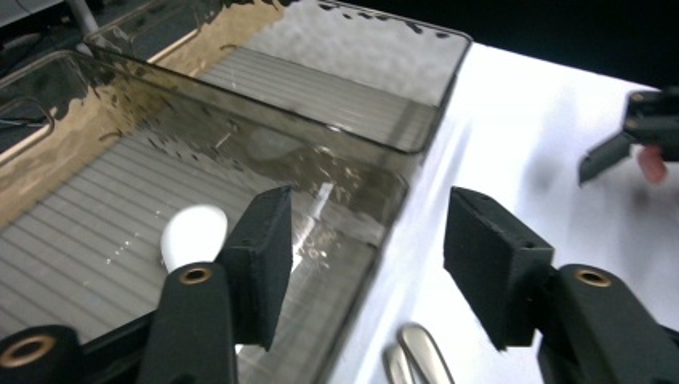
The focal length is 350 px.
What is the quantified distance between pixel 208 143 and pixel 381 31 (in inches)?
7.14

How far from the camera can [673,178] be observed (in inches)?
11.61

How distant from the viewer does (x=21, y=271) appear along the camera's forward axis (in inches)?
8.60

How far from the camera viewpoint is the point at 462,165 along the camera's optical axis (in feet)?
0.963

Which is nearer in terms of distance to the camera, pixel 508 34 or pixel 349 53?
pixel 349 53

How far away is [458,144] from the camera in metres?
0.308

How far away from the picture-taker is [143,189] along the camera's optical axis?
0.856 feet

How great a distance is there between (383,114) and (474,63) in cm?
14.3

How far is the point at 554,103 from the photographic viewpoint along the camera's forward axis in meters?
0.350

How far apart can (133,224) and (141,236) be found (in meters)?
0.012

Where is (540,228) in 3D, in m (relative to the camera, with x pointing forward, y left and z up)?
(0.259, -0.151, -0.027)

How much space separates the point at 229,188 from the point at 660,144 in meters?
0.299

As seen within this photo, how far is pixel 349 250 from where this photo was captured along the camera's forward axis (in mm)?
238

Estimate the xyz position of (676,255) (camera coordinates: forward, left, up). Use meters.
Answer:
(0.250, -0.244, -0.046)

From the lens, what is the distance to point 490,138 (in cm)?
31.5

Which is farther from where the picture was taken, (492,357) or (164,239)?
(164,239)

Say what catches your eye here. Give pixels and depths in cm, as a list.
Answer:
- white spoon (194, 234): 22.8 cm

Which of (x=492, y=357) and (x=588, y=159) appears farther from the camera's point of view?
(x=588, y=159)
